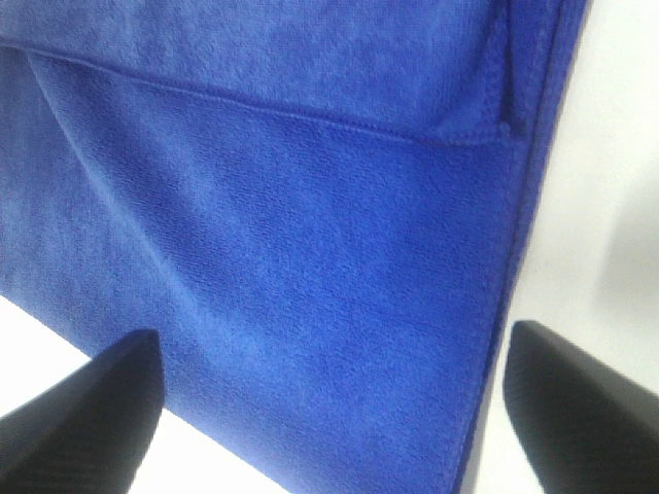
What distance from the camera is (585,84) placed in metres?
0.142

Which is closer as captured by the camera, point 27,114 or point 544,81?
point 544,81

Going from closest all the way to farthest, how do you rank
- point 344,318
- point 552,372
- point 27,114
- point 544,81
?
point 552,372, point 544,81, point 344,318, point 27,114

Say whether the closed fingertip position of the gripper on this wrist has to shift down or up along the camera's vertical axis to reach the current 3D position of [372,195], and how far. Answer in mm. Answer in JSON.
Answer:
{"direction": "up", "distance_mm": 43}

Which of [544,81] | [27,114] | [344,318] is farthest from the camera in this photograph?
[27,114]

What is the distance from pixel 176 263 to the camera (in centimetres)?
23.1

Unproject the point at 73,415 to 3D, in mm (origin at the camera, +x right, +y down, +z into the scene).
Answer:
(-40, 29, 82)

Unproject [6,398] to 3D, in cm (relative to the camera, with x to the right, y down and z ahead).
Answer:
(-21.2, 11.1, 34.1)

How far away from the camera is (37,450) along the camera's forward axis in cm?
7.2

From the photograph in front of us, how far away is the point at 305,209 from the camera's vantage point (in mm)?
194

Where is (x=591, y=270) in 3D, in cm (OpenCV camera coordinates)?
(7.5, 1.2, 15.0)

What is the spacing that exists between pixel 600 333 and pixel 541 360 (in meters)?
0.062

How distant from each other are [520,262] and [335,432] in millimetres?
102

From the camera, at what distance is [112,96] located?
0.236 meters

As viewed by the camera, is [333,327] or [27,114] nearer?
[333,327]

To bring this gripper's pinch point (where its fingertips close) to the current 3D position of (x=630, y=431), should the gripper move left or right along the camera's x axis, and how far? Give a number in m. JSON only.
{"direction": "right", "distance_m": 0.044}

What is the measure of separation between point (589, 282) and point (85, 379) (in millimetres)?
133

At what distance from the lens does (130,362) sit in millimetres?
102

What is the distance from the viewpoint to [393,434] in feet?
0.628

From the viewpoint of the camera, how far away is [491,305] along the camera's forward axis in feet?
0.538

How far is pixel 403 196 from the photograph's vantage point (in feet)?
0.566

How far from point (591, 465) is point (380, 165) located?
0.110 metres

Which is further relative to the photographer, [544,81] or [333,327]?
[333,327]

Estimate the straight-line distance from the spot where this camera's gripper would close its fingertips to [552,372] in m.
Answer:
0.048

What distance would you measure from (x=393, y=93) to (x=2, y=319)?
0.292m

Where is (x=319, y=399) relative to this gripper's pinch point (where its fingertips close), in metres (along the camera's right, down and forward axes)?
(-0.004, 0.037, 0.086)

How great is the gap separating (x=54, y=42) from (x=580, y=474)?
0.269 m
